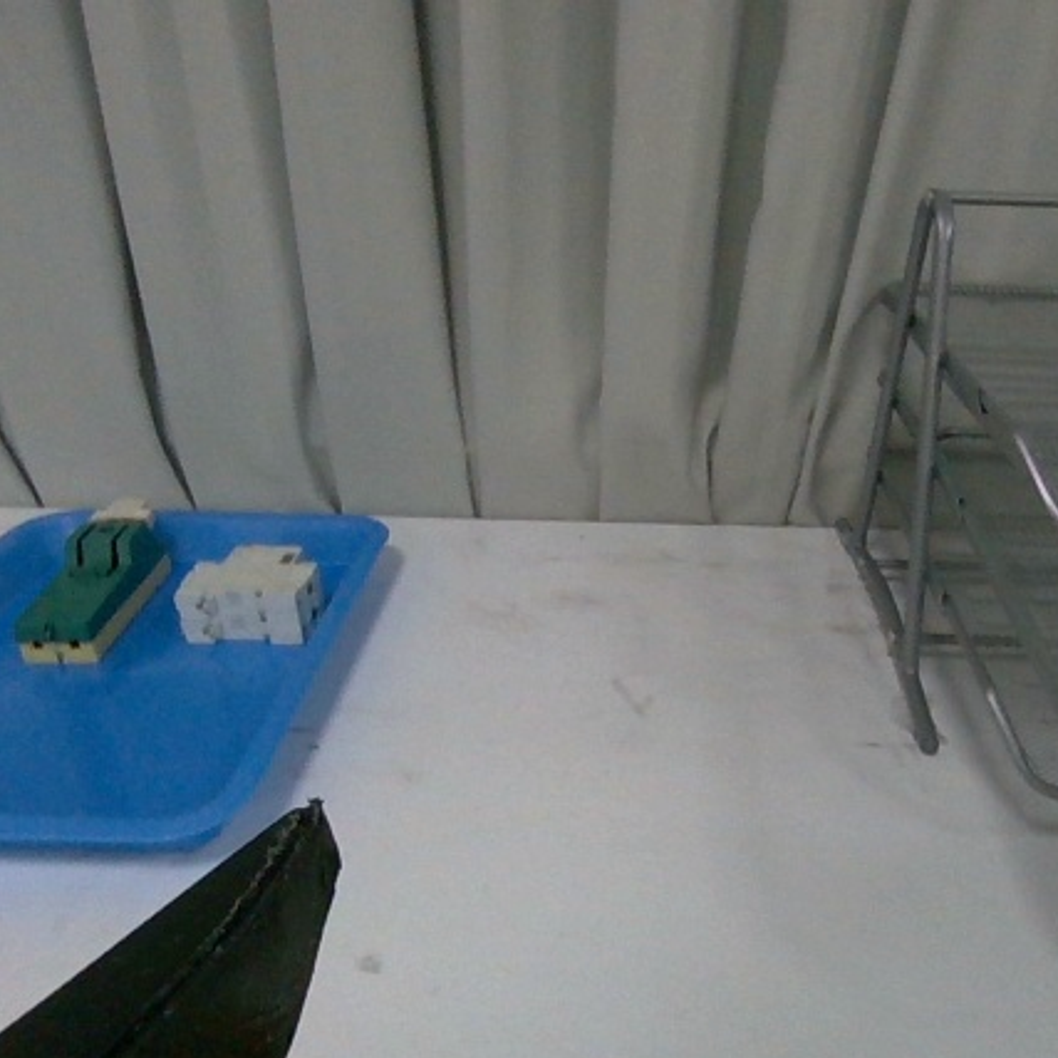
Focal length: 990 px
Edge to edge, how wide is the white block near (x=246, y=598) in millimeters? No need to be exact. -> Close to 89 mm.
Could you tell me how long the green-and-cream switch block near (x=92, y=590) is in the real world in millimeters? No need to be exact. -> It's about 120 mm long.
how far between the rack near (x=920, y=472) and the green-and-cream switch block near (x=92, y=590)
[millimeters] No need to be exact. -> 508 mm
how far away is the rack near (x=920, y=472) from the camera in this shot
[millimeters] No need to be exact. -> It's 545 mm away.
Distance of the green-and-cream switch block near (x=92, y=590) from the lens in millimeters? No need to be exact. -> The green-and-cream switch block near (x=92, y=590) sits about 619 mm away.
